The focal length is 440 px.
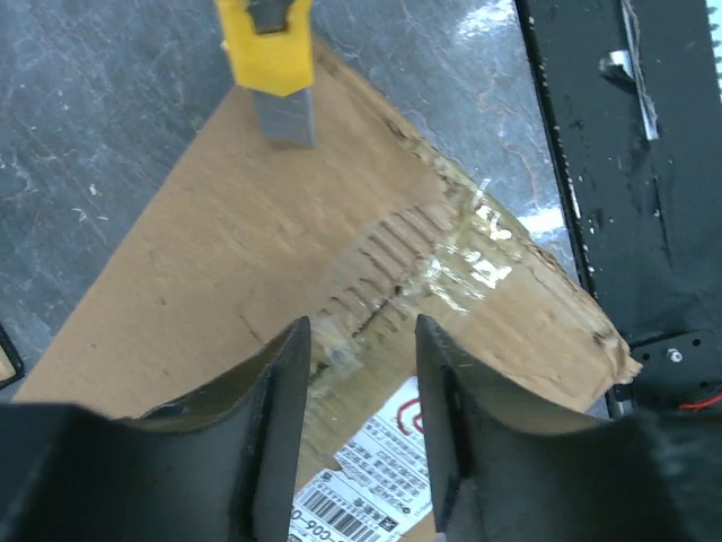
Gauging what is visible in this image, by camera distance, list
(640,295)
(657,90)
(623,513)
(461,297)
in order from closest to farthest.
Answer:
(623,513) → (461,297) → (657,90) → (640,295)

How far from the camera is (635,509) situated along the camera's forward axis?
3.1 cm

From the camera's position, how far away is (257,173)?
6.32 inches

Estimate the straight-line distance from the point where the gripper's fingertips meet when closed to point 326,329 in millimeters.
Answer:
29

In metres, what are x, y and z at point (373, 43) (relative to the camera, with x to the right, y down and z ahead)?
(0.005, -0.166, 0.319)

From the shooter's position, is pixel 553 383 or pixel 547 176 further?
pixel 547 176

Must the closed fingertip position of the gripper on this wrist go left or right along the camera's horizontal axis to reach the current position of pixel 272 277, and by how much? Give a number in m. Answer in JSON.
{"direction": "left", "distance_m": 0.035}

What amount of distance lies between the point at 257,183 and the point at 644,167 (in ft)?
0.994

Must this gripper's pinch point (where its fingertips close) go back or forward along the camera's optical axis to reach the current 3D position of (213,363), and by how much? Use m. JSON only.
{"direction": "forward", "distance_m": 0.031}

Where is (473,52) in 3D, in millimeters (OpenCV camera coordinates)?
(76, -159, 317)

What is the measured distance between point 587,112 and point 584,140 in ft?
0.066

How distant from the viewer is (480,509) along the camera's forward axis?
0.209ft

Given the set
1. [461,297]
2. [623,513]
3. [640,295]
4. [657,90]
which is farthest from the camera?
[640,295]

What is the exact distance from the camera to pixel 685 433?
33mm

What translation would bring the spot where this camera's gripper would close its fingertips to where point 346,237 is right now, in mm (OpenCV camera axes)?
(-6, -31, 12)

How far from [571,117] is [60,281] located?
43.6 cm

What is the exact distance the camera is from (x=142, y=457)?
0.143 ft

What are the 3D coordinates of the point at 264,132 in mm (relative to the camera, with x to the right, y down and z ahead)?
(-34, -46, 145)

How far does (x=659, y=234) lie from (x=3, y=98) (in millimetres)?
521

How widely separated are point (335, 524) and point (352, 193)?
0.493ft

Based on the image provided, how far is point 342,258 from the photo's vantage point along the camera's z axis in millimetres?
164

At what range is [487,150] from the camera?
334 mm

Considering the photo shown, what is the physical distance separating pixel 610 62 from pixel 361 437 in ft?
1.010

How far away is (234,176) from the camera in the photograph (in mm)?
162

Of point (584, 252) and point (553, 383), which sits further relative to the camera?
point (584, 252)

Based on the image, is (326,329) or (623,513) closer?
(623,513)

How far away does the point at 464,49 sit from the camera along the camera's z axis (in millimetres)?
317
